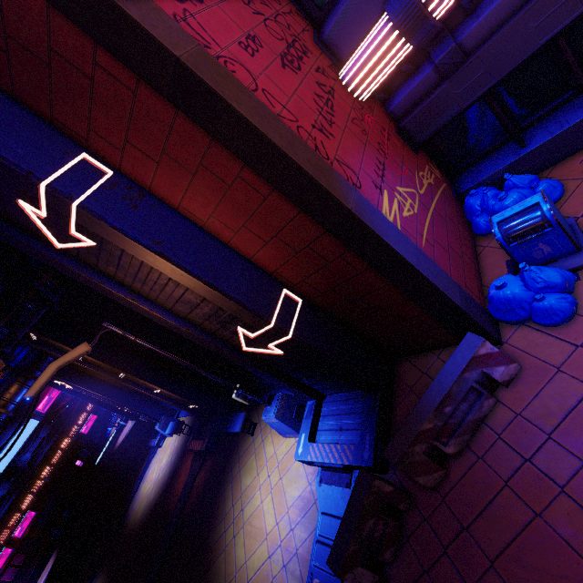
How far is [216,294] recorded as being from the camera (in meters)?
4.92

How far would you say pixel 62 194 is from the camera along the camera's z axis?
400cm

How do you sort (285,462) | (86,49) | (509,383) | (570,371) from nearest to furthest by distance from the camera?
(86,49) < (570,371) < (509,383) < (285,462)

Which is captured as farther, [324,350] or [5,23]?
[324,350]

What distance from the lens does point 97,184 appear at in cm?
429

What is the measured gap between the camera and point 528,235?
4941mm

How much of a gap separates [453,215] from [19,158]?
7848 millimetres

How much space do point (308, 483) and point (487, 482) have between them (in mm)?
4112

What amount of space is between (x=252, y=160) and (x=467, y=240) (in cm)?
542

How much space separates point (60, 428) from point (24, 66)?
1480 inches

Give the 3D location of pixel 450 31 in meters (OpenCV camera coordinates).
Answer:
(2.99, -4.89, 5.48)

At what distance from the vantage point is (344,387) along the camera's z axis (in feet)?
23.4

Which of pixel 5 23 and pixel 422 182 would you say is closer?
pixel 5 23

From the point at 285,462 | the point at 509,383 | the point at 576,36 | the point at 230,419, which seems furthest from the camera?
the point at 230,419

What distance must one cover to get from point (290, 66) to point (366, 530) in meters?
7.53

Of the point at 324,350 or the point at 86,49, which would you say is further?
the point at 324,350

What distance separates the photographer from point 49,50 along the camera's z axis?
11.3ft

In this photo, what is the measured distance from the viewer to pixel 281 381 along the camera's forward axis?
291 inches

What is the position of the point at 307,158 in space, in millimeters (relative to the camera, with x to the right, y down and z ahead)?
(201, -1672, 3678)

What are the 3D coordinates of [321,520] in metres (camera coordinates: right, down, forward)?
(0.62, 4.77, 6.07)

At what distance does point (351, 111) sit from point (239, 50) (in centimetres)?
236

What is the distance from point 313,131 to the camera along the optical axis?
436cm

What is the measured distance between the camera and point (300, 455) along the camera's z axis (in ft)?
23.3
